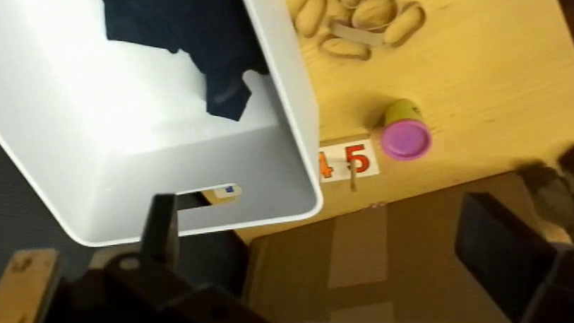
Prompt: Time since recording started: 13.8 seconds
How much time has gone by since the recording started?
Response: 13.8 seconds have gone by since the recording started.

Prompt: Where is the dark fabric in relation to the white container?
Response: Inside the white container

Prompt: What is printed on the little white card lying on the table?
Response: Orange and red numbers

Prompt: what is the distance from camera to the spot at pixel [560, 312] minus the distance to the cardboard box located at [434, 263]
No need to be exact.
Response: -46 centimetres.

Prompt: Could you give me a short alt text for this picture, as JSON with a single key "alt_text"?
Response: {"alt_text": "View from above of a white bin holding dark fabric, beside a wooden table with a small pink-lidded tub and a cardboard box."}

